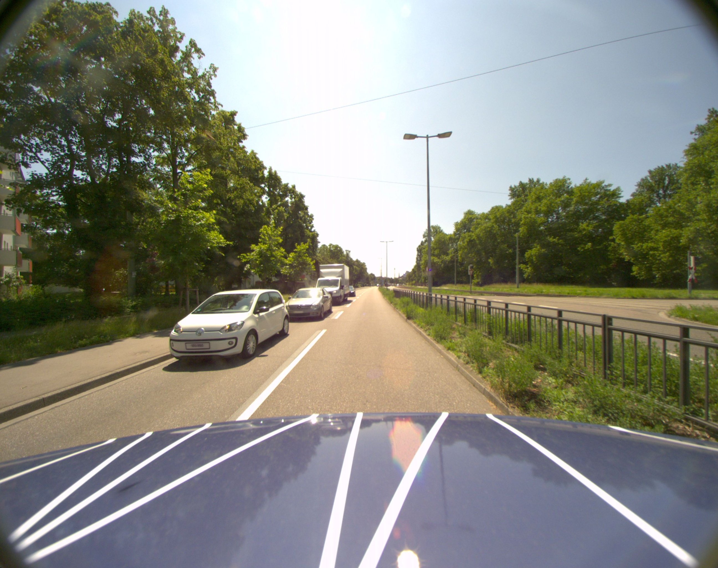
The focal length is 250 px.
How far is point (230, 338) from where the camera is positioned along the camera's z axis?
206 inches

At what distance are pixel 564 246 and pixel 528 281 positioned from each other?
1274 centimetres

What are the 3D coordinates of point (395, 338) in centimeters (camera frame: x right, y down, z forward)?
(106, 155, 762)

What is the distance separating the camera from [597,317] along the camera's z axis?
1161cm

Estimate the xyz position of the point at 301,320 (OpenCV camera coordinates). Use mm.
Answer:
(-2802, 1591, 11949)

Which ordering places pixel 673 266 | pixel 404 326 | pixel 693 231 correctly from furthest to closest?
pixel 673 266 > pixel 693 231 > pixel 404 326

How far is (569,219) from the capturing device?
59.2 metres

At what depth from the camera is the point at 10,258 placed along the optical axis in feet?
63.5

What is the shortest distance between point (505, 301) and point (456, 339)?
56.9ft

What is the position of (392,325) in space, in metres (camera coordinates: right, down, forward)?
(1.26, 1.51, 9.97)

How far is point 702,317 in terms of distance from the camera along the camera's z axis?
368 inches

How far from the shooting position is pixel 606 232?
151ft

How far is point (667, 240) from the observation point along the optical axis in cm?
3181

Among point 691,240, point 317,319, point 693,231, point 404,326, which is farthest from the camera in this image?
point 691,240

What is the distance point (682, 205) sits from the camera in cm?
3271

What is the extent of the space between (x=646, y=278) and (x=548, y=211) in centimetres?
2248

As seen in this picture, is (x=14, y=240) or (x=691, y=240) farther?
(x=691, y=240)

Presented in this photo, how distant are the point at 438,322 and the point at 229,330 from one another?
5.34m

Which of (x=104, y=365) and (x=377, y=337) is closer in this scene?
(x=104, y=365)

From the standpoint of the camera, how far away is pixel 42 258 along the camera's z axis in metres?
39.7

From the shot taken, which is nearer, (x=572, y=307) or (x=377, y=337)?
(x=377, y=337)

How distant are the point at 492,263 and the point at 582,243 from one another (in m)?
16.7

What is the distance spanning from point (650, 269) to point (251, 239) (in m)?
61.1
